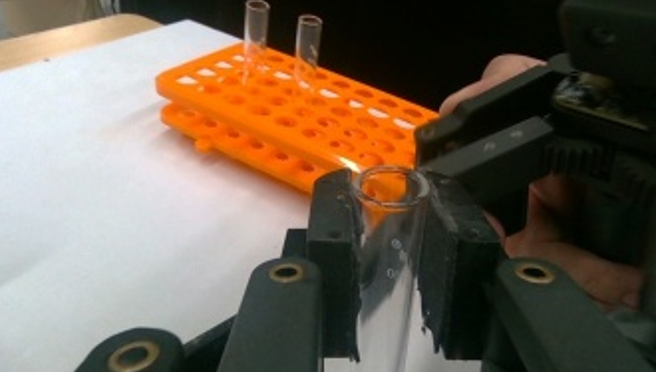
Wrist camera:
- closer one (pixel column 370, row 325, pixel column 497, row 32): pixel column 370, row 325
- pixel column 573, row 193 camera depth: 18cm
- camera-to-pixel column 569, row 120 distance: 14cm
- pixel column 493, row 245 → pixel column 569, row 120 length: 8cm
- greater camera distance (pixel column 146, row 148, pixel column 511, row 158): pixel column 146, row 148
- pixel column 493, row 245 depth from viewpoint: 8cm
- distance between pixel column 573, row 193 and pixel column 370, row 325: 13cm
